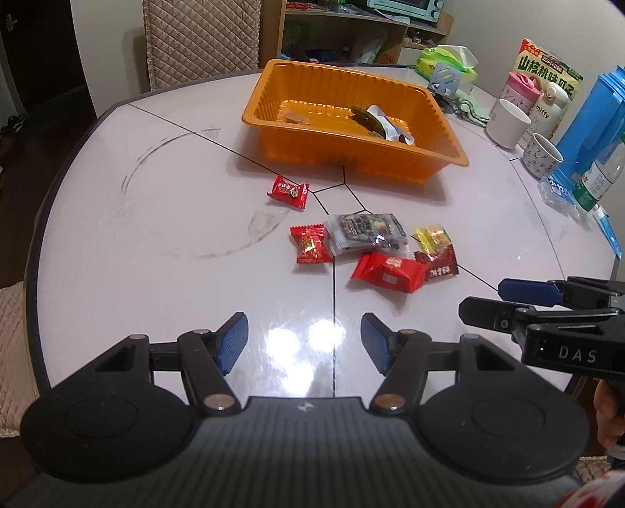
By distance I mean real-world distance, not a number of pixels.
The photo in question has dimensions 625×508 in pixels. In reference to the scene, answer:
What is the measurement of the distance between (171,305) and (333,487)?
0.786 feet

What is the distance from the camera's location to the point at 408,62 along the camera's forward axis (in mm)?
1140

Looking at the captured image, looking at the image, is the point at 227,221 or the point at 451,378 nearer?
the point at 451,378

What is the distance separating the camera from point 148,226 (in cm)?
28.2

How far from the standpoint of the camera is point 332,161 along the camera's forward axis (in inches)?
13.98

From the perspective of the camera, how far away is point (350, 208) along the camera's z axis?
13.02 inches

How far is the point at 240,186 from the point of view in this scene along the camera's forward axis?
0.327 metres

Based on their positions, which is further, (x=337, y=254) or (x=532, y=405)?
(x=337, y=254)

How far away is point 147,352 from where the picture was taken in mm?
79

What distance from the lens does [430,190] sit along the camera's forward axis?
0.371m

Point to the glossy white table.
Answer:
(116,234)

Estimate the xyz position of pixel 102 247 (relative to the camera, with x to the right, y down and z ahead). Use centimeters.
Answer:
(-21.9, 0.0, 25.9)

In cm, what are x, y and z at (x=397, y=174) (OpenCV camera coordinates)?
(12.1, -9.6, 36.3)

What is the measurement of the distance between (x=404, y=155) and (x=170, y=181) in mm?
284

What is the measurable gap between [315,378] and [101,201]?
314 millimetres

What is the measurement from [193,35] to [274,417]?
3.793ft

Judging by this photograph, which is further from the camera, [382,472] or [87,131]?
[87,131]

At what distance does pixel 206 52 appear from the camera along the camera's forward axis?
865 millimetres
